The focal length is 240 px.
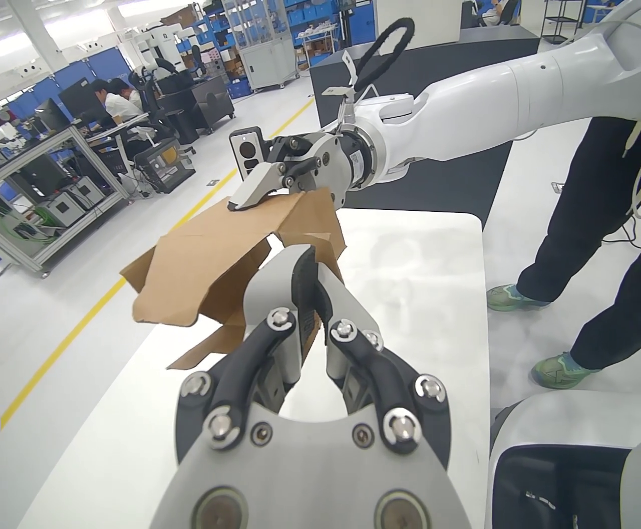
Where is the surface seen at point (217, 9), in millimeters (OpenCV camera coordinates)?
(-2300, -6204, 5253)

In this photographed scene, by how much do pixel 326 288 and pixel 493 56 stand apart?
3.126 ft

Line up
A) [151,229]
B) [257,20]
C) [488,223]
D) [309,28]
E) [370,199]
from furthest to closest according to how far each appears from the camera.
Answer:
[309,28], [257,20], [151,229], [488,223], [370,199]

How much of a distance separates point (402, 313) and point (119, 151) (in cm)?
329.0

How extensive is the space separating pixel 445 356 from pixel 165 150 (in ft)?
10.579

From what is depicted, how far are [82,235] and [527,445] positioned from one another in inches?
142.24

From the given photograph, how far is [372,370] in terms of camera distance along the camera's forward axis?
78 mm

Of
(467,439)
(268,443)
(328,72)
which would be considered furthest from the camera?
(328,72)

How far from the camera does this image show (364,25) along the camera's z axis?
205.91 inches

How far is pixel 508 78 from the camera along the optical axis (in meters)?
0.228

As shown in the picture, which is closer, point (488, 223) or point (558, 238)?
point (558, 238)

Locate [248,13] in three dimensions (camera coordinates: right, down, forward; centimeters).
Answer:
(-125.8, -499.0, 434.8)

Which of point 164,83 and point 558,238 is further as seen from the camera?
point 164,83

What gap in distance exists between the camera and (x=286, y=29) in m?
4.745

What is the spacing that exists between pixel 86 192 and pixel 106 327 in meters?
1.709

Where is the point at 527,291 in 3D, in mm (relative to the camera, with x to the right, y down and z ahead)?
(868, 98, 923)

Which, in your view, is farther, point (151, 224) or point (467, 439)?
point (151, 224)

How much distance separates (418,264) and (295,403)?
0.320 meters

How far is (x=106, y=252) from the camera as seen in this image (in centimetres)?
207.2

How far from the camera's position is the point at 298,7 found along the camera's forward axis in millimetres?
5142

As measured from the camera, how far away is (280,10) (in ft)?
15.016

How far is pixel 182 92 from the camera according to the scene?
342.0cm

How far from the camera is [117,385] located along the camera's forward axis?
0.424 meters
